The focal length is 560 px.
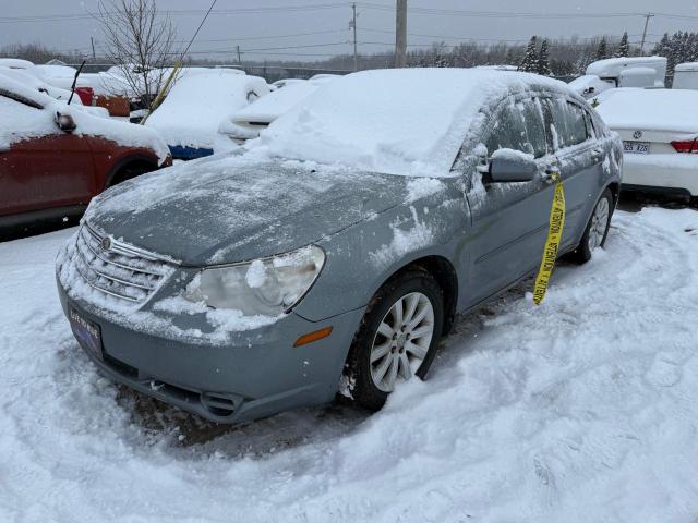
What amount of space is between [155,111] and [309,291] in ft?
26.9

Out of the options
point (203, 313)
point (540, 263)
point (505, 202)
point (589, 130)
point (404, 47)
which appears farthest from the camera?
point (404, 47)

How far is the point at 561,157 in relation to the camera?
387 centimetres

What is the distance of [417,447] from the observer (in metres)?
2.45

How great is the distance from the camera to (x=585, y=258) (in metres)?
4.71

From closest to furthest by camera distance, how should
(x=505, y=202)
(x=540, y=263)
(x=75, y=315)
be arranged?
(x=75, y=315) → (x=505, y=202) → (x=540, y=263)

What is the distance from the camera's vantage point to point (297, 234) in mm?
2289

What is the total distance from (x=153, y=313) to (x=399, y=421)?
3.98ft

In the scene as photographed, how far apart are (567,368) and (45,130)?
458 cm

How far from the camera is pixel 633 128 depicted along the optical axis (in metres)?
6.32

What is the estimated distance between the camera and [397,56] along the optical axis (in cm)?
1318

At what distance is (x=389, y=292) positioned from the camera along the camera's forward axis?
2502 mm

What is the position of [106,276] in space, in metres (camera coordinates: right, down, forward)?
(-1.05, 0.06, 2.41)

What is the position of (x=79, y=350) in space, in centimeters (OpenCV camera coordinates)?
(-153, 51, 316)

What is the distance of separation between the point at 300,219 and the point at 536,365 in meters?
1.60

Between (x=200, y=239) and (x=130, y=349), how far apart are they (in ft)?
1.72

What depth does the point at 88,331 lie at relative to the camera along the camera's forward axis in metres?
2.45

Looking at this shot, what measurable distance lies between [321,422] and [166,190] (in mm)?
1409

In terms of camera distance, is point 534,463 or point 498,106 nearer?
point 534,463

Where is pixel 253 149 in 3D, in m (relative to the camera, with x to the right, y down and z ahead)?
(-0.63, -0.74, 3.65)

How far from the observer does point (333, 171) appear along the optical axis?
3.04 metres

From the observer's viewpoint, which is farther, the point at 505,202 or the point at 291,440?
the point at 505,202
